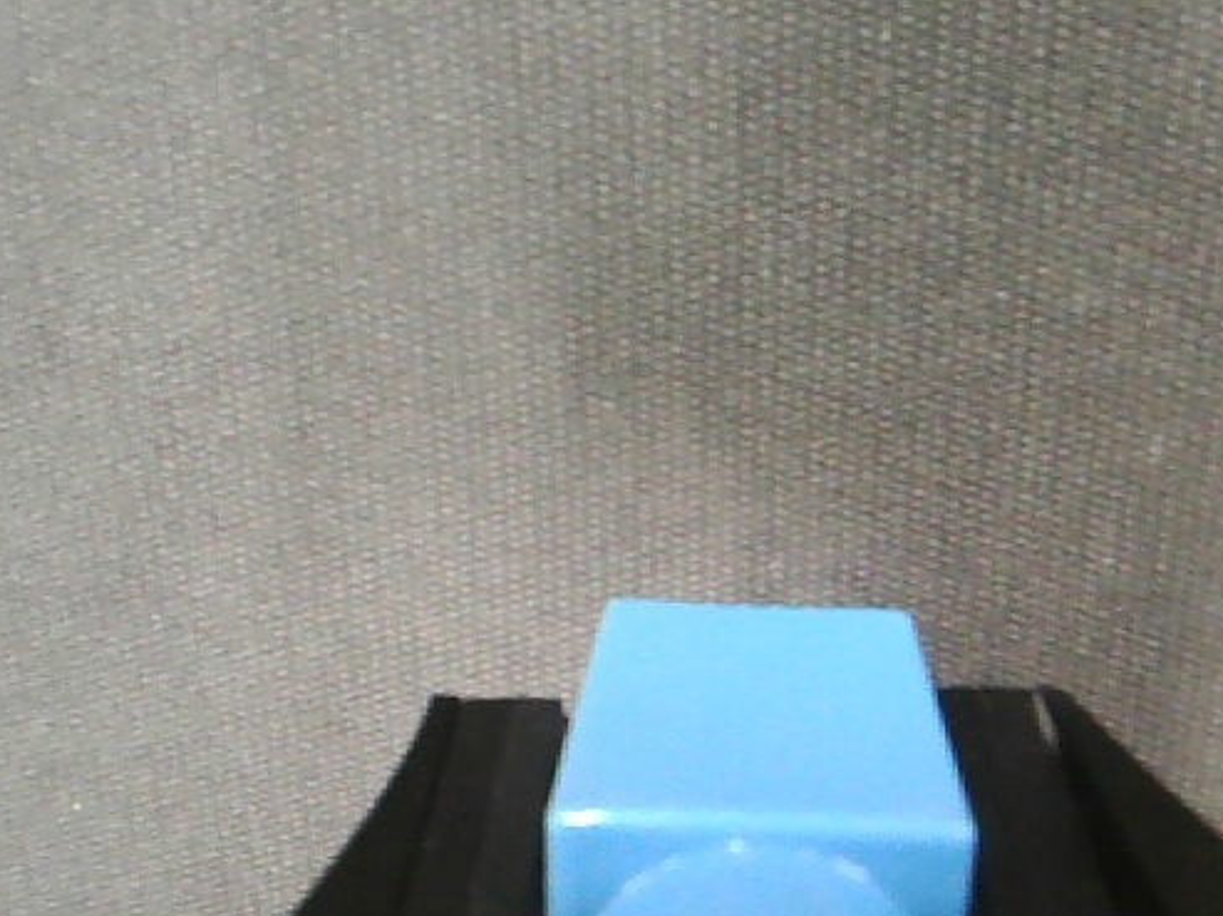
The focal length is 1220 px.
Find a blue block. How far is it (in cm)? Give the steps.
Position in the image: (762, 830)
Endpoints: (547, 845), (973, 845)
Apparent size = 973 - 547 = 426 px
Physical size ~ 2.8 cm
Distance from the camera = focal length * physical size / apparent size = 1220 * 2.8 / 426 = 8.0 cm
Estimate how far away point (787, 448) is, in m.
0.173
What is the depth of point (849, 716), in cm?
9.3
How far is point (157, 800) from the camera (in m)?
0.192
